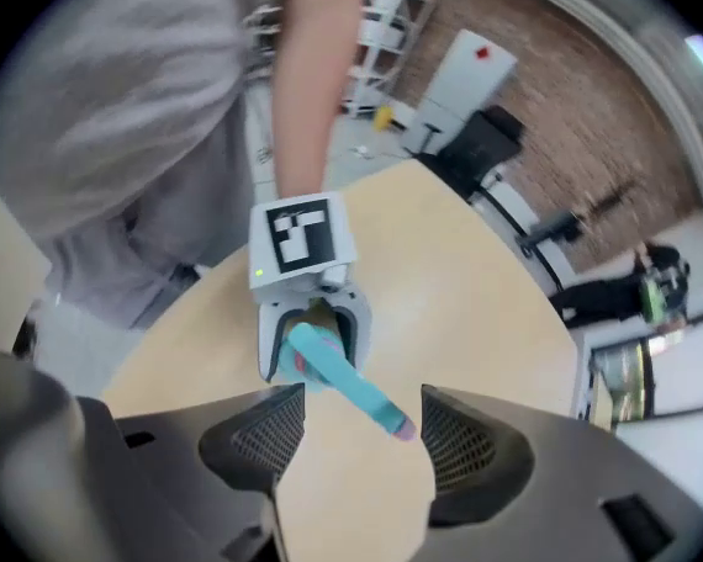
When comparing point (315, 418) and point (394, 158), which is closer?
point (315, 418)

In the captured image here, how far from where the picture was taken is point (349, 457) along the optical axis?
0.212 metres

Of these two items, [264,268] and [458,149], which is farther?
[458,149]

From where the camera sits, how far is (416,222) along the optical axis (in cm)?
41.0

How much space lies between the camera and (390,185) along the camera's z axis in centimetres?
43.9

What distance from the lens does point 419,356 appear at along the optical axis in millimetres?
299

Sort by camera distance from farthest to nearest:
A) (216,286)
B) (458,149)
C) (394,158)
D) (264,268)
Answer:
1. (394,158)
2. (458,149)
3. (216,286)
4. (264,268)

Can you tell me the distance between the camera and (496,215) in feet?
6.684

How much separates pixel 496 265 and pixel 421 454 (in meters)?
0.479

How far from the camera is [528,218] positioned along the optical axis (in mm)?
1865

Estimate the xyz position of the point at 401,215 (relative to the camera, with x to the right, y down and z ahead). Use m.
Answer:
(0.113, -0.152, 0.409)

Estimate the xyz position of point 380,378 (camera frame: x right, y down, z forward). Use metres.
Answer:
(0.046, 0.158, 0.273)

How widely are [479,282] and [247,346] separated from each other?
489mm

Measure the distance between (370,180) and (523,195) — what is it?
8.757 feet

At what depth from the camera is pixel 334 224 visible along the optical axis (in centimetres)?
14.9

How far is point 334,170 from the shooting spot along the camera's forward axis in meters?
1.652

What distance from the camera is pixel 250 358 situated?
24.7 centimetres

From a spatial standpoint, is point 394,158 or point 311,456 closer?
point 311,456

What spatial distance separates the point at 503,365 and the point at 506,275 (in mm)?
245

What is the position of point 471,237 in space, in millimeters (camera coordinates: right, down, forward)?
(317, -121, 437)

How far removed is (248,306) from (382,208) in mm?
333

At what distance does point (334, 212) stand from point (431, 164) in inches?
55.21

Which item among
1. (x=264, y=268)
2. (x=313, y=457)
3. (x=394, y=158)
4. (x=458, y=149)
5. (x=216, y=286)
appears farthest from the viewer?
(x=394, y=158)
